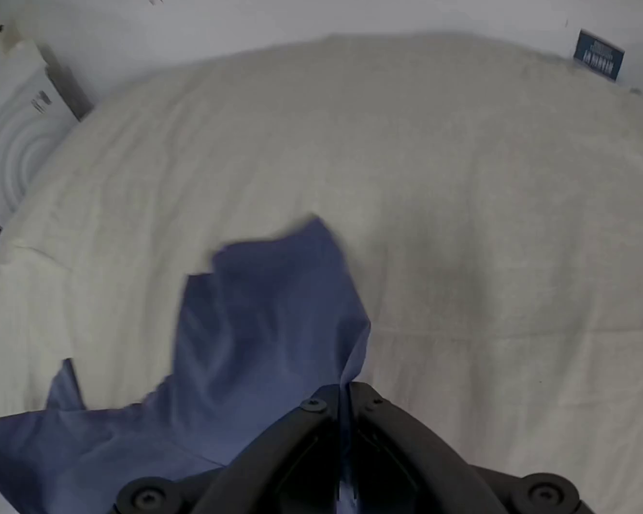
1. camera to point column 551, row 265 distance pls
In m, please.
Along the camera's viewing axis, point column 551, row 265 is 0.182m out.
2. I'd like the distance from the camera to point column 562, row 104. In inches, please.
From where the picture was taken, point column 562, row 104 is about 11.4in away.
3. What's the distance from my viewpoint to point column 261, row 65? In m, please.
The z-distance from the camera to point column 261, row 65 is 0.501m.
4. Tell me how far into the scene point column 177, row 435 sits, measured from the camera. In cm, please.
Point column 177, row 435 lies at roughly 17.2cm from the camera.
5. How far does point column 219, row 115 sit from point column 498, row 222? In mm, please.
The actual distance between point column 498, row 222 and point column 219, row 115 is close to 434mm.
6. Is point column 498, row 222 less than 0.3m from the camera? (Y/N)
Y
